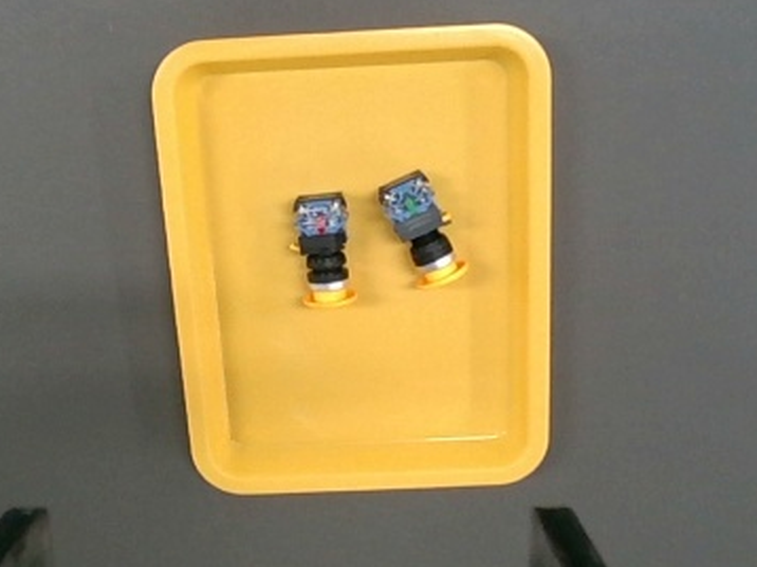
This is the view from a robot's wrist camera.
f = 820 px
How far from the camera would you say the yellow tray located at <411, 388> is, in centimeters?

About 62.6 cm

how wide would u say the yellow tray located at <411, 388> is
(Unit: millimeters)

About 264 mm

